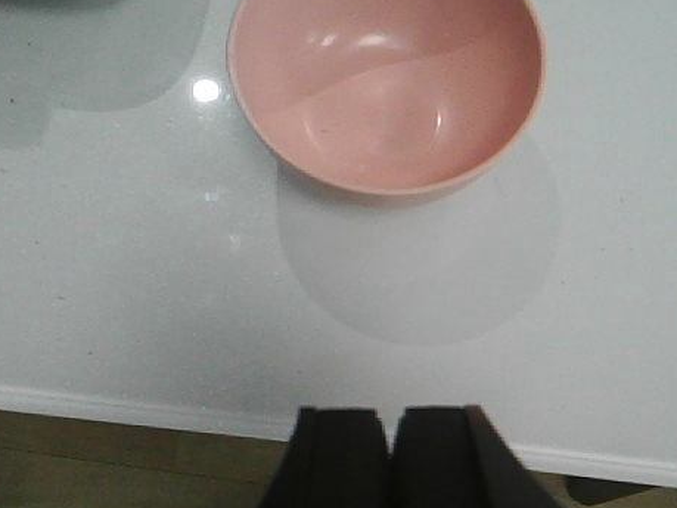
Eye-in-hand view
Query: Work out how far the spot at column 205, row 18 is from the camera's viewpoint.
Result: 38.6 cm.
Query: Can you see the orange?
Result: No.
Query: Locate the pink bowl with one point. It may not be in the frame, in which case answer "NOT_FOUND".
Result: column 387, row 59
